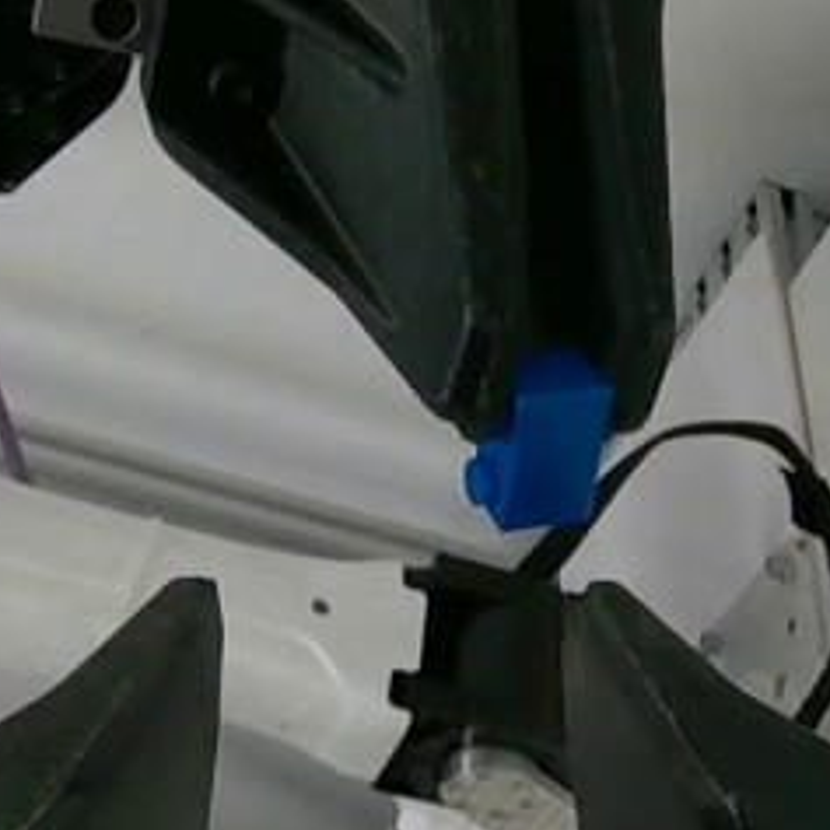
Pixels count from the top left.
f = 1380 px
How far does the tiny blue lego located at (x=537, y=467) extend at its longest (mm)? Approximately 18 mm.
Find the distance between the tiny blue lego located at (x=537, y=467) and the camera. Measure in mm. Approximately 133 mm.
